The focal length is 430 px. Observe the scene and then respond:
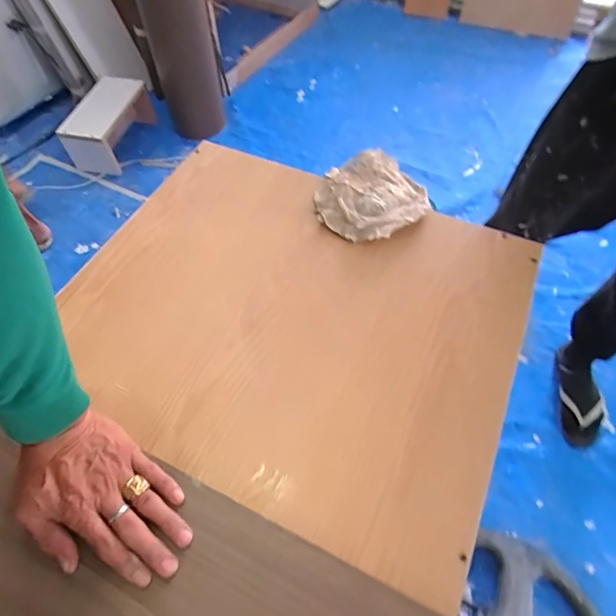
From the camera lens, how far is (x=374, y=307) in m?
0.61

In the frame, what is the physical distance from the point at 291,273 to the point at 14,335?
373mm

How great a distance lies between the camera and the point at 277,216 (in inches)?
27.17

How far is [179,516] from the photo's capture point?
1.391 feet

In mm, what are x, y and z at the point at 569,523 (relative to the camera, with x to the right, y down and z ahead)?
(615, 508, 1015)

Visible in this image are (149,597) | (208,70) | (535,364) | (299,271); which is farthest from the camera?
(208,70)

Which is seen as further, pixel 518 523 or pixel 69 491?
pixel 518 523

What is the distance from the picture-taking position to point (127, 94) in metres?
1.56

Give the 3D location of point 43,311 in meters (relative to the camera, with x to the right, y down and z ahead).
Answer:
(-0.202, 0.002, 0.329)

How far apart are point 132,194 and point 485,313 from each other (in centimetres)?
142.9

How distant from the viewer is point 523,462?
1.09 m

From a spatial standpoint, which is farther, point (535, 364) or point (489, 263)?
point (535, 364)

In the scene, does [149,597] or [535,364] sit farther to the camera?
[535,364]

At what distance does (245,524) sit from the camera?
427 mm

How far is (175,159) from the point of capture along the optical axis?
167.6cm

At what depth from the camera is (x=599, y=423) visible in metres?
1.12

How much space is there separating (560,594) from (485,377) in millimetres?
719

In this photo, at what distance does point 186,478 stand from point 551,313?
1.23m

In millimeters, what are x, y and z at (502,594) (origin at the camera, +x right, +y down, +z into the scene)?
(402, 591, 888)

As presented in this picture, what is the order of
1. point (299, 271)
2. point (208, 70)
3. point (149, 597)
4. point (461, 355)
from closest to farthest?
1. point (149, 597)
2. point (461, 355)
3. point (299, 271)
4. point (208, 70)

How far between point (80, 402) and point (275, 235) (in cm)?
36.0

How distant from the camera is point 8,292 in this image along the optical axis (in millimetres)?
301

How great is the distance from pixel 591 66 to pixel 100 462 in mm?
802
